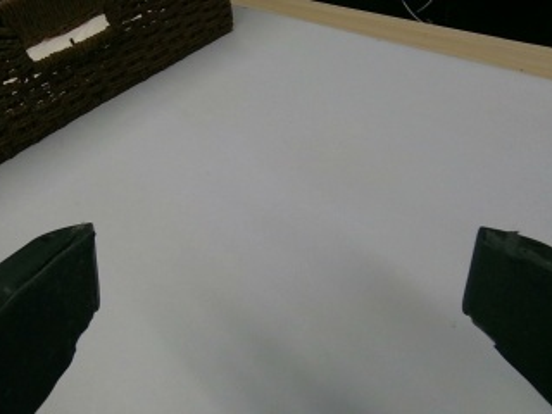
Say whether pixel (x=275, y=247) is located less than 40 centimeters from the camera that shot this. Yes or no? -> Yes.
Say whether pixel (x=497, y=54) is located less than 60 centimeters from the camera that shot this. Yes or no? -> Yes.
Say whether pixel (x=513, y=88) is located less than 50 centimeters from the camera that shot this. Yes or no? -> Yes.
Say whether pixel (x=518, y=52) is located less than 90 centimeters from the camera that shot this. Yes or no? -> Yes.
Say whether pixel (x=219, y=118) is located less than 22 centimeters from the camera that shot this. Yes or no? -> No.
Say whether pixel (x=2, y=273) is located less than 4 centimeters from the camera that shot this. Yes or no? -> No.
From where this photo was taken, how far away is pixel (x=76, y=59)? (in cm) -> 33.0 centimeters.
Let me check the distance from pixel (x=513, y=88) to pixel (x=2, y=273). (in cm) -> 36.7 centimeters.
